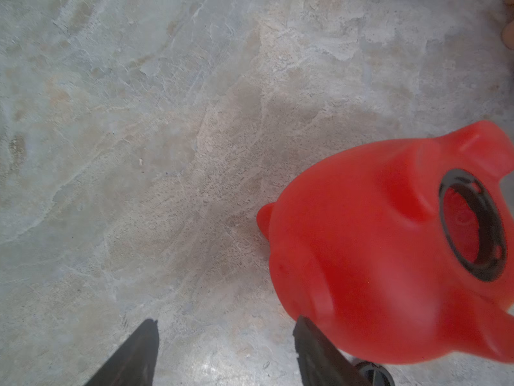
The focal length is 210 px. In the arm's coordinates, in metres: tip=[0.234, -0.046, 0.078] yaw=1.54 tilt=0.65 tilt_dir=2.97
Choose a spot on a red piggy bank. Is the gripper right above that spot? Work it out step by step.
Red piggy bank: at (405, 259)
Where the gripper would land: (218, 291)
Offset right in the picture ~ 0.067 m
Offset up in the picture ~ 0.027 m
Picture right, in the arm's axes = (cos(yaw), sin(yaw)) = (cos(1.54), sin(1.54)) = (0.031, 1.000)
Picture up, in the arm's axes = (-sin(yaw), cos(yaw)) = (-1.000, 0.031)
Move = offset right * picture right + offset up * picture up = 0.067 * (0.031, 1.000) + 0.027 * (-1.000, 0.031) = (-0.025, 0.068) m
Goal = tip + move = (0.234, -0.046) + (-0.025, 0.068) = (0.209, 0.022) m
Length of the move = sqrt((-0.025)**2 + 0.068**2) = 0.072 m
Lined up (within 0.02 m)? 0.072 >= 0.02, so no
